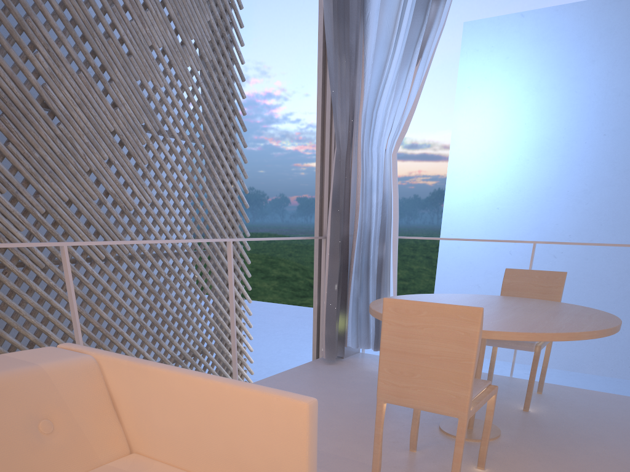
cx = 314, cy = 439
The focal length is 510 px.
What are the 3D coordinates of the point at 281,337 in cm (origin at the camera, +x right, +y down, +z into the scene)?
(-61, -186, 921)

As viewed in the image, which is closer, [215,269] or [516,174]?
[215,269]

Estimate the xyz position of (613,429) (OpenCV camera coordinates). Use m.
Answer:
(0.87, -0.03, 1.48)

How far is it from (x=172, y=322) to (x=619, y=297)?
6044 mm

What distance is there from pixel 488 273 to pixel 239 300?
4.70 m

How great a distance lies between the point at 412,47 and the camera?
1655mm

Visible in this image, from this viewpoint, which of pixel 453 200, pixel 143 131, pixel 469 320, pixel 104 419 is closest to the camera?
pixel 104 419

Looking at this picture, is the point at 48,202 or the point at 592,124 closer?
the point at 48,202

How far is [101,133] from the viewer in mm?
2908

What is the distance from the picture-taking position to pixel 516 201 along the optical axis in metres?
7.09

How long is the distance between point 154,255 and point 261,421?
11.1 ft

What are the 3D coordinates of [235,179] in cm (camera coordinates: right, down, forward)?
(-64, -208, 406)

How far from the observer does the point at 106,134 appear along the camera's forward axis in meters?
2.95

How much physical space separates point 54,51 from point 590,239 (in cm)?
655

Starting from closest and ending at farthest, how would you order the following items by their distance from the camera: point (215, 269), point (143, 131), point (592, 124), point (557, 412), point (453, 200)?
point (557, 412), point (143, 131), point (215, 269), point (592, 124), point (453, 200)

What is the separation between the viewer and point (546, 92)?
651 cm

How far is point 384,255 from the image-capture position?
1935 millimetres

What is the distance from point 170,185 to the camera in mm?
4782

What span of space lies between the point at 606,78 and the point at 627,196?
4.60 ft

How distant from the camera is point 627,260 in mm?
6623

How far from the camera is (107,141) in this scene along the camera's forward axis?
2955 mm

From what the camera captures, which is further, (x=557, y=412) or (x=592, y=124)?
(x=592, y=124)

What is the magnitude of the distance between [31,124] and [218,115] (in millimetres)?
1606
